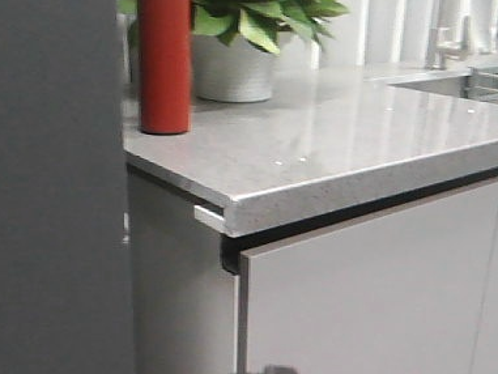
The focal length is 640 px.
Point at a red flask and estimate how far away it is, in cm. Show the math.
Location: (164, 34)
Opposite edges: (139, 37), (190, 36)
Span in pixels = sqrt((190 - 139)^2 + (37 - 36)^2) = 51 px
Real span ≈ 6.7 cm
Depth = focal length * real span / span in pixels = 640 * 6.7 / 51 = 84.1 cm
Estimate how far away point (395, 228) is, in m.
0.838
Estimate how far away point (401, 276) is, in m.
0.885
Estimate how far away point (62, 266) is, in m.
0.509
